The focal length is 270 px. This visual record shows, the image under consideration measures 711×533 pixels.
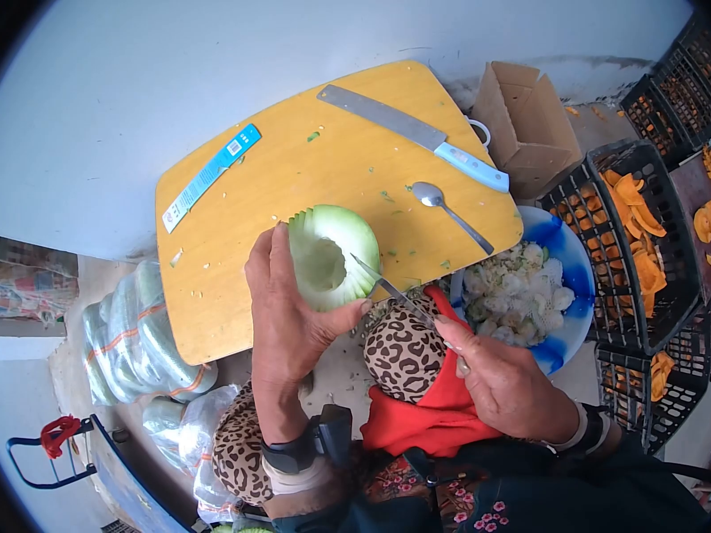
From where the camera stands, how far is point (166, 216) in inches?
16.98

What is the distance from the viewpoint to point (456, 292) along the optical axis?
1.638 ft

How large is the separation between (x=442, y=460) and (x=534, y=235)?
0.561 meters

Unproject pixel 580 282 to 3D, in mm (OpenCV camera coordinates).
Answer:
(531, 34, 485)

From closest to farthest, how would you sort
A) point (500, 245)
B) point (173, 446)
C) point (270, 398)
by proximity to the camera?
point (270, 398)
point (500, 245)
point (173, 446)

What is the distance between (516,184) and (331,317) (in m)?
0.553

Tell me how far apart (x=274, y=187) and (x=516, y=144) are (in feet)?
1.406

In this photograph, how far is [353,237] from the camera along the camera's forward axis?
0.864 feet

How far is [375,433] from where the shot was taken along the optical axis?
11.80 inches

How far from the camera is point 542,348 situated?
1.680ft

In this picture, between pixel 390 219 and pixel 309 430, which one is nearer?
pixel 309 430

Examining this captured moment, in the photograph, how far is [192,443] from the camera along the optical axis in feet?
1.524

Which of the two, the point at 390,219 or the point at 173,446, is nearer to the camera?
the point at 390,219

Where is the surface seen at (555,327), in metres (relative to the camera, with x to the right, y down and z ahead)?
(0.480, 0.145, 0.518)

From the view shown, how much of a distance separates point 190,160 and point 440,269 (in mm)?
501

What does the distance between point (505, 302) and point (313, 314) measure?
0.474 meters

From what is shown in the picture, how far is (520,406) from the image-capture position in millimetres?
163

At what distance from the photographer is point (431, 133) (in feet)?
1.207

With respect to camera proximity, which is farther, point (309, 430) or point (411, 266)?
point (411, 266)

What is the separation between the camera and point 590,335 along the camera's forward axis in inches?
19.79

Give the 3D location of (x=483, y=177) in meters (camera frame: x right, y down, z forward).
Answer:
(0.176, -0.126, 0.336)

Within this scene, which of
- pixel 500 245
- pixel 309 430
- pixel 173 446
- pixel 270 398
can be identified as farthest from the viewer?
pixel 173 446

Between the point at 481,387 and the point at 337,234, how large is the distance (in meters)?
0.196
